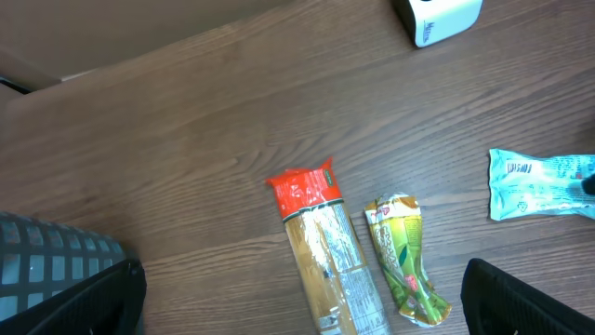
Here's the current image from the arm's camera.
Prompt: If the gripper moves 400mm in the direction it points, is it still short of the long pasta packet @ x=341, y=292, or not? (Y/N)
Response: N

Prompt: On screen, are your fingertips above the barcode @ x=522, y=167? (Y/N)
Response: N.

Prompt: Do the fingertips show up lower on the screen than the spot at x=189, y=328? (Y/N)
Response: N.

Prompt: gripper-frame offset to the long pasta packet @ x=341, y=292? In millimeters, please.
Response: Shift 48mm right, 199mm down and 170mm forward.

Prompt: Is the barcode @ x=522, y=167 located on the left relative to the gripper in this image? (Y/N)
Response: N

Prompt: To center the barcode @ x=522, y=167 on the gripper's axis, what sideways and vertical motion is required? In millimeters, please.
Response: Go 271mm right and 87mm down.

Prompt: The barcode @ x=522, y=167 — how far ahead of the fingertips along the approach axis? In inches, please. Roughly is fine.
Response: 10in.

